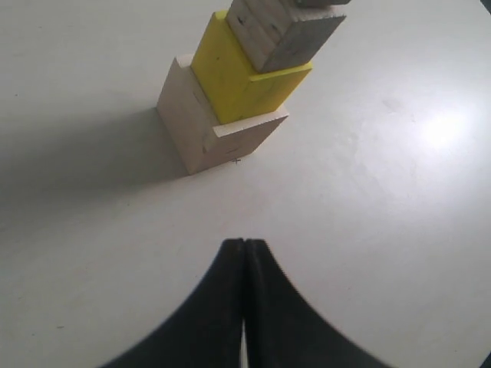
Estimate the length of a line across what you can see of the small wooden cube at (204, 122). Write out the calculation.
Physical size ≈ 10.6 cm
Edges: (159, 97), (254, 150)
Size in pixels = √((254 − 159)² + (150 − 97)²) = 109 px
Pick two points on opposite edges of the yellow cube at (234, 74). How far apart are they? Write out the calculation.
Physical size ≈ 8.1 cm
Edges: (197, 51), (282, 103)
Size in pixels = √((282 − 197)² + (103 − 51)²) = 100 px
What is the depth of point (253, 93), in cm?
27.8
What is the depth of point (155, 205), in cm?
33.9
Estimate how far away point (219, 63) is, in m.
0.28
